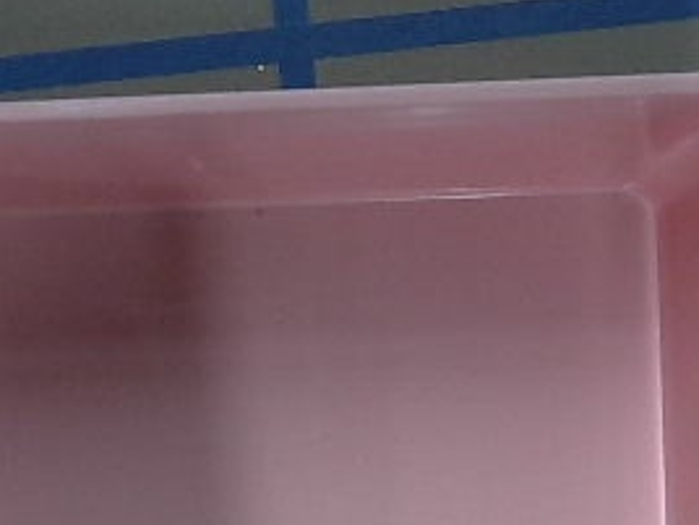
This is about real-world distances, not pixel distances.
Next, the distance between the spot at pixel <251, 474> and the spot at pixel <447, 265>.

~83 millimetres

Can you tell how far the spot at pixel <447, 265> is from the camera?

~348 millimetres

What's the distance from my viewpoint to the spot at pixel <452, 22>?

~355 millimetres

